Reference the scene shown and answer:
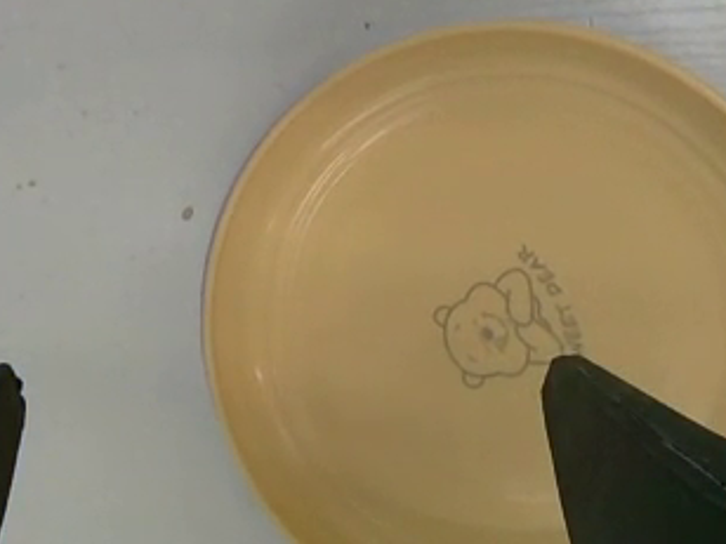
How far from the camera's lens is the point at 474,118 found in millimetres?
303

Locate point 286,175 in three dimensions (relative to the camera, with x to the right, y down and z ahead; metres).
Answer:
(-0.026, -0.033, 0.315)

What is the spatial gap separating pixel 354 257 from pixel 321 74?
0.07 meters

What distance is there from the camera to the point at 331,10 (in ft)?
1.07

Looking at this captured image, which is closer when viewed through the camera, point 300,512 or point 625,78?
point 625,78

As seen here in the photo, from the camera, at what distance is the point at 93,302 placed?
1.207ft

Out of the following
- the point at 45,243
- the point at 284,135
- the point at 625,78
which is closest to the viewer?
the point at 625,78

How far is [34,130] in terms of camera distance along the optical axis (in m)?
0.36

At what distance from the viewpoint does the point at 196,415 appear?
36.2 centimetres

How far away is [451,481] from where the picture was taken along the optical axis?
32.7 cm

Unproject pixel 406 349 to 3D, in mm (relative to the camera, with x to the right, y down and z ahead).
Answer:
(15, 27, 326)

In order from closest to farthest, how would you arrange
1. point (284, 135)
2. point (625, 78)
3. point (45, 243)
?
point (625, 78), point (284, 135), point (45, 243)

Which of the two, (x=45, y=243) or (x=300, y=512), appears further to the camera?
(x=45, y=243)

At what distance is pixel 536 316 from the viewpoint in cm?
31.3

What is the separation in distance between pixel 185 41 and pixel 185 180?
0.05 m

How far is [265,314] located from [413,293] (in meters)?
0.05

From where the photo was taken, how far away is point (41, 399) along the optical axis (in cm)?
38.1

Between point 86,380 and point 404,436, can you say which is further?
point 86,380

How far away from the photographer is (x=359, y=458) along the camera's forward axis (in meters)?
0.33

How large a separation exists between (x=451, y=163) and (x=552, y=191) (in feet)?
0.11

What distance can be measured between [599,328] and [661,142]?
0.207 feet

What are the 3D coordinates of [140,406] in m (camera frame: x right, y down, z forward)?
(-0.089, 0.054, 0.369)

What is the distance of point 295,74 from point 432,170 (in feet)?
0.21
